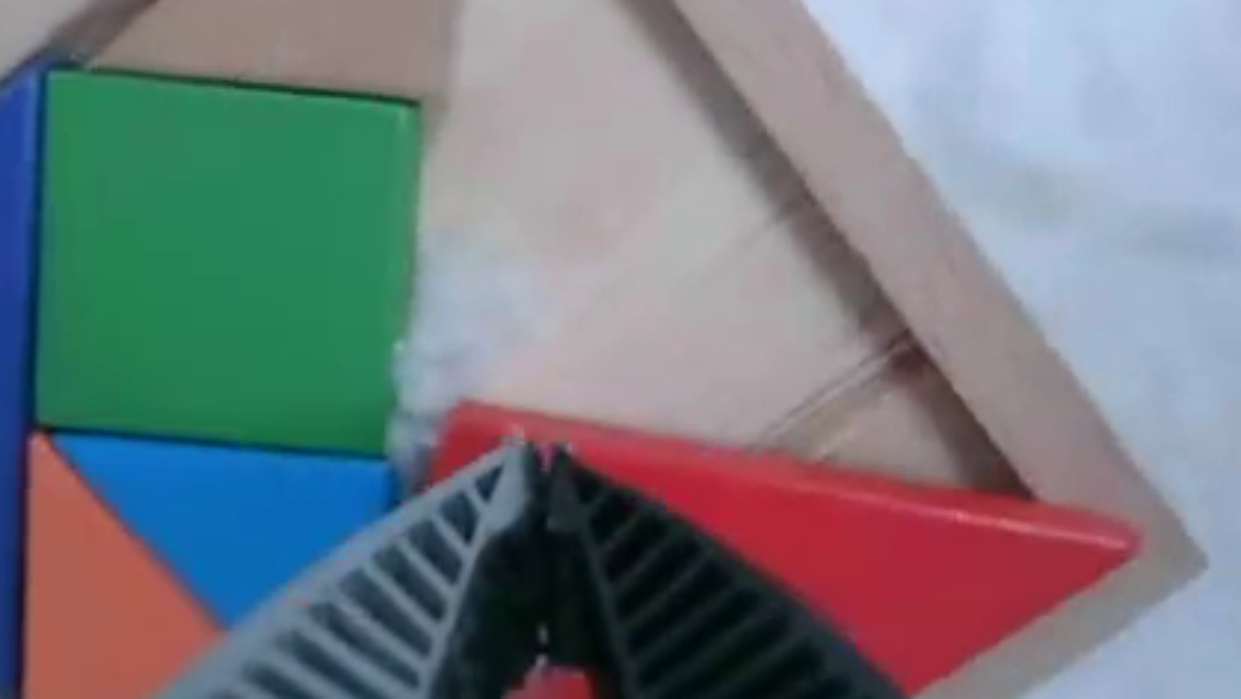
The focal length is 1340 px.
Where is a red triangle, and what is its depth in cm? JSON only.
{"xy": [925, 576], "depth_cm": 13.4}
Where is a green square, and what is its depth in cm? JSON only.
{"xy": [226, 229], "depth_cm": 13.0}
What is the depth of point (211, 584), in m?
0.137
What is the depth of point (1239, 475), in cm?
13.0
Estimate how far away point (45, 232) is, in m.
0.130
